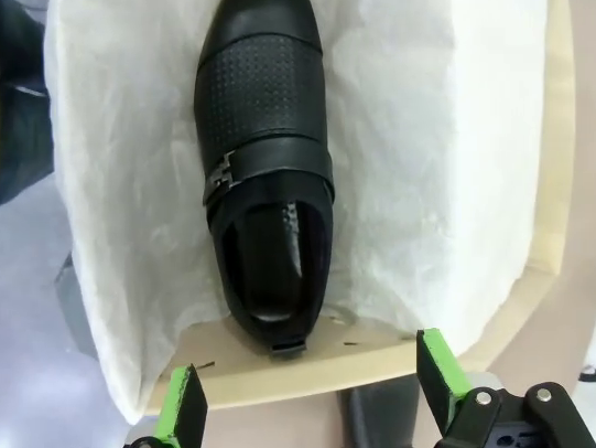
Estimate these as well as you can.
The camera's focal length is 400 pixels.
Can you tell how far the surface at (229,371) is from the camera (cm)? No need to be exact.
25 centimeters
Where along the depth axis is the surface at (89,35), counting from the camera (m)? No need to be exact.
0.17 meters
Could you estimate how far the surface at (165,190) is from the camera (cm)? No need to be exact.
29 centimeters
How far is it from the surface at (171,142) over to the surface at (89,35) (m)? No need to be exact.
0.12 meters
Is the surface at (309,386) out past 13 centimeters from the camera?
yes
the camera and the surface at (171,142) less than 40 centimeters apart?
yes
